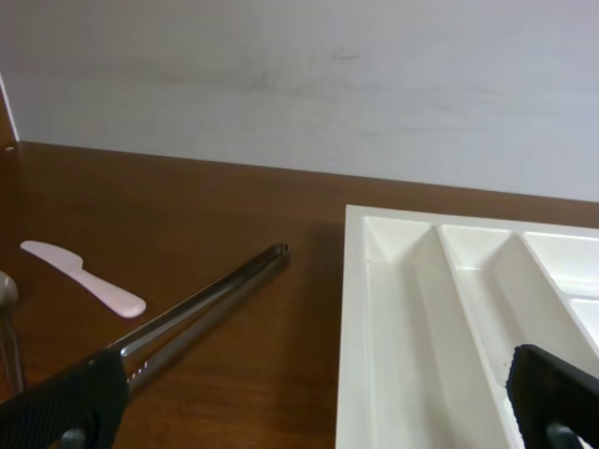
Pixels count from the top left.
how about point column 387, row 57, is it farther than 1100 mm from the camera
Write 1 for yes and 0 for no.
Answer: 0
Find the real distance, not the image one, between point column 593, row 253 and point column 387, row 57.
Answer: 342 mm
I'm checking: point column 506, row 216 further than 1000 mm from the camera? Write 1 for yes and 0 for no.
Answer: 0
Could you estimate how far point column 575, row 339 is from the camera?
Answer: 278 mm
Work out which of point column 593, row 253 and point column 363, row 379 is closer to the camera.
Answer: Point column 363, row 379
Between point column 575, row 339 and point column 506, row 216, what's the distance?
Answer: 278 mm
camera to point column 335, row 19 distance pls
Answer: 525 mm
